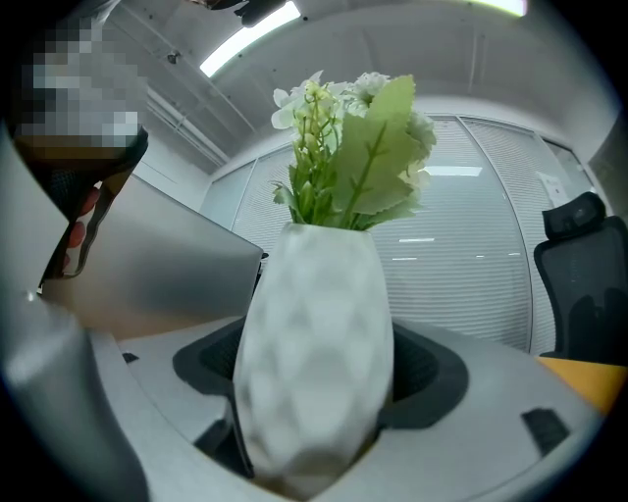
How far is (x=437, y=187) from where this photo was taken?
0.67m

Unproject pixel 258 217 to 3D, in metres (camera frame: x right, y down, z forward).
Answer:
(-0.473, -0.243, 1.186)

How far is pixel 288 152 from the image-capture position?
1.36 metres

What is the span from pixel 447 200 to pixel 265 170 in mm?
1571

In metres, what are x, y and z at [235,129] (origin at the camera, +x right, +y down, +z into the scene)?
(-1.401, -2.040, 2.010)

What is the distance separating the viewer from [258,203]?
1.25 metres

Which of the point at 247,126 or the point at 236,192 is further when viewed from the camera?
the point at 247,126

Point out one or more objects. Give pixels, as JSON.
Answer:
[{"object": "vase", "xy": [315, 343]}, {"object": "flowers", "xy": [357, 148]}]

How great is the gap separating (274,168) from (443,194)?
55.75 inches

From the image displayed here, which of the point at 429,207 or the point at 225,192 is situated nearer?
the point at 429,207

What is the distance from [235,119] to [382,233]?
298.9 cm

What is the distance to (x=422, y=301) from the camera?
55.6cm

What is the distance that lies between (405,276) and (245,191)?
1.56 meters

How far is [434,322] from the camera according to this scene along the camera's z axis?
0.51 meters

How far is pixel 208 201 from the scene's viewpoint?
178.4cm

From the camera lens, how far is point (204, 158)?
6.574ft

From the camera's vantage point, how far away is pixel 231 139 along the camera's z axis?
7.267ft
